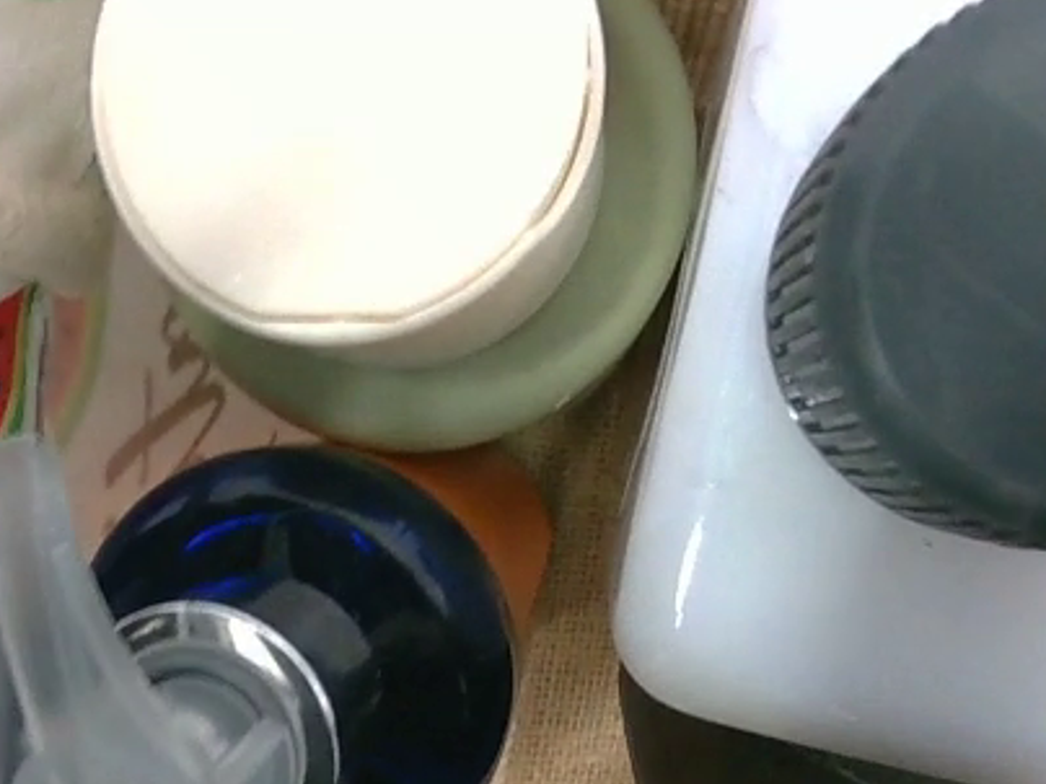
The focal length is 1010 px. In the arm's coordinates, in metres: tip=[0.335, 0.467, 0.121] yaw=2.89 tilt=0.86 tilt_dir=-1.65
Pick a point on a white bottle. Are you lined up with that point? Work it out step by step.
White bottle: at (912, 505)
Going straight down, the gripper lands at: (362, 647)
Gap right in the picture ≈ 0.053 m
Gap up in the picture ≈ 0.023 m
Picture right, in the arm's axes = (cos(yaw), sin(yaw)) = (cos(2.89), sin(2.89)) = (-0.969, 0.249)
Picture up, in the arm's axes = (-sin(yaw), cos(yaw)) = (-0.249, -0.969)
Move = gap right × picture right + gap up × picture up = 0.053 × (-0.969, 0.249) + 0.023 × (-0.249, -0.969) = (-0.057, -0.009) m
Goal = tip + move = (0.335, 0.467) + (-0.057, -0.009) = (0.278, 0.458) m
Length of the move = √((-0.057)² + (-0.009)²) = 0.058 m
Lined up (within 0.02 m)? 0.058 ≥ 0.02, so no
